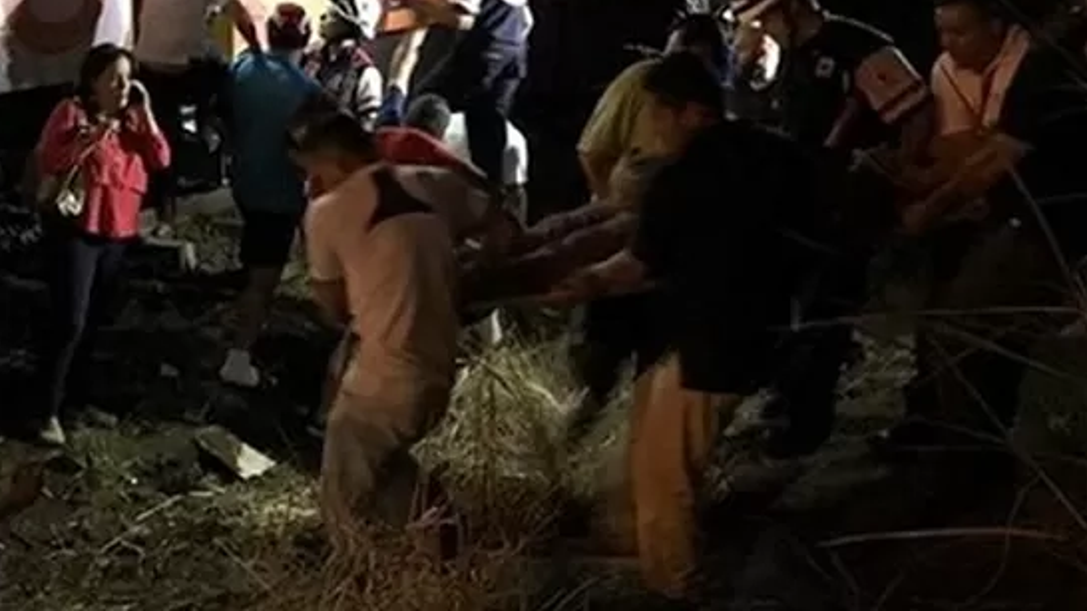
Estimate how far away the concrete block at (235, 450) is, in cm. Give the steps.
Endpoints: (195, 431), (264, 475)
True size ≈ 26.5 cm
Size in pixels = sqrt((264 - 195)^2 + (475 - 431)^2) = 82 px
Focal length ≈ 1800 px
Distance = focal length * true size / size in pixels = 1800 * 26.5 / 82 = 581.7 cm
